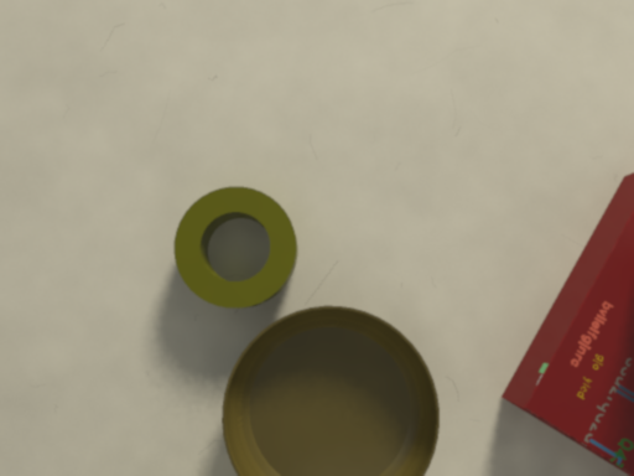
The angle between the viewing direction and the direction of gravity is 7°.
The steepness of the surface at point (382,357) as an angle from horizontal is 2°.
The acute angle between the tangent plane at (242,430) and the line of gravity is 42°.
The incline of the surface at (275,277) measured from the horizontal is 0°.
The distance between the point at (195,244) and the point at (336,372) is 0.088 metres.
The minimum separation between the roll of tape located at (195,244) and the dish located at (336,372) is 0.011 metres.
